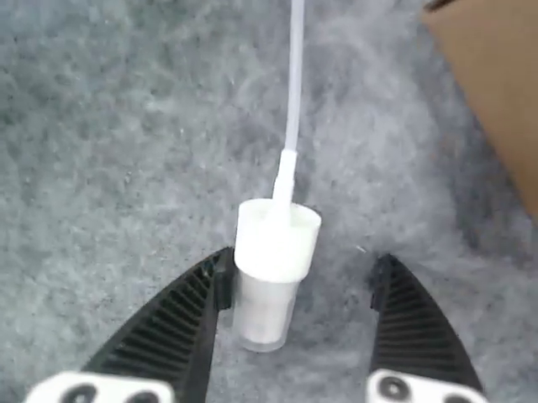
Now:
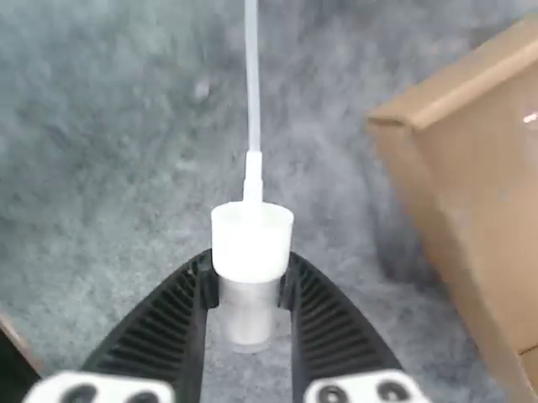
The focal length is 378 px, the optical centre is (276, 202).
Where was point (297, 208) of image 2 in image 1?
[328, 160]
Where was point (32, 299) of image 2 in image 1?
out of view
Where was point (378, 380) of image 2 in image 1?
on the gripper
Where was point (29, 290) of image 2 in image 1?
out of view
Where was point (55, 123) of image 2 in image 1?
out of view
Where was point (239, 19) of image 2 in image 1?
out of view
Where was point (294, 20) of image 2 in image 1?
out of view
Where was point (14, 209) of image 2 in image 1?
out of view
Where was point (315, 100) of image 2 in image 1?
out of view
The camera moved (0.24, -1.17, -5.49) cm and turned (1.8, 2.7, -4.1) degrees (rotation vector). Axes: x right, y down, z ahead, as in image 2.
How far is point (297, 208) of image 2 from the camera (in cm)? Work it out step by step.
Match in image 1: (328, 160)
Lens distortion: small
With the camera's turn undone = (328, 160) rotated by (-1.8, -2.7, 4.1) degrees = (312, 175)
Parallax in y = 175 - 208 = -33 px
Pixels from centre = 175 - 202 = -27 px
Depth = (focal length * move down - pixels from centre * move ahead) / parallax = (378 * (-1.17) - (-27) * (-5.49)) / (-33) = (-442.26 - 148.23) / (-33) = -590.49 / (-33) = 17.9 cm
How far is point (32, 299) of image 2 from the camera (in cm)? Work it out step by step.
Match in image 1: out of view, so can't triangulate
Depth by eye ~ 17.7 cm
